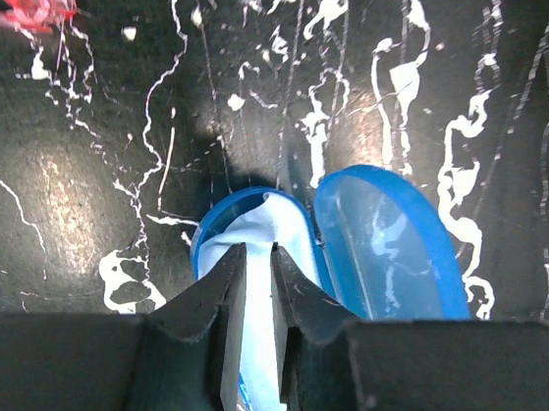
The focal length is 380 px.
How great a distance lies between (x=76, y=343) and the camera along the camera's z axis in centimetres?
3.2

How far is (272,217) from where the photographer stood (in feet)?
0.54

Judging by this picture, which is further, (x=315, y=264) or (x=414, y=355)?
(x=315, y=264)

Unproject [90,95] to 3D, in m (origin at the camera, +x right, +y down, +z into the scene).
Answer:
(-0.073, -0.043, 0.148)

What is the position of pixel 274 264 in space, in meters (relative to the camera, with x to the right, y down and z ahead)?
(0.000, 0.019, 0.125)

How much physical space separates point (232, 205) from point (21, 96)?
0.09m

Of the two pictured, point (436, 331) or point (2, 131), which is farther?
point (2, 131)

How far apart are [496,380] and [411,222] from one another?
0.10 meters

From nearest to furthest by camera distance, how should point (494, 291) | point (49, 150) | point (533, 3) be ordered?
point (49, 150) → point (533, 3) → point (494, 291)

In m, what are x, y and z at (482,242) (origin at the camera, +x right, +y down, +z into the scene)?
(0.115, 0.021, 0.213)

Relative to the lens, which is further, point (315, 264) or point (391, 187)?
point (315, 264)

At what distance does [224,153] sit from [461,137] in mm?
119

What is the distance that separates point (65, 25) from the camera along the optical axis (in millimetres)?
140

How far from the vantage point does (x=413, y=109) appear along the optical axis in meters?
0.18

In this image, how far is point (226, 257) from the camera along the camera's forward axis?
13.0cm

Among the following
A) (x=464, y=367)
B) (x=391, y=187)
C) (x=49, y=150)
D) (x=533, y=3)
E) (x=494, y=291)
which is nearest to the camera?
(x=464, y=367)

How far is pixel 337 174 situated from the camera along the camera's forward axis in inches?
5.48

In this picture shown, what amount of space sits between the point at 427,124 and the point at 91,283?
0.17 metres

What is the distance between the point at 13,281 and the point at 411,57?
201mm

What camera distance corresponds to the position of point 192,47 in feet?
0.50

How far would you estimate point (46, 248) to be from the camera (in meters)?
0.16

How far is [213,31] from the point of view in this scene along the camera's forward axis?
0.15 metres

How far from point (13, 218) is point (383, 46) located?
175 millimetres
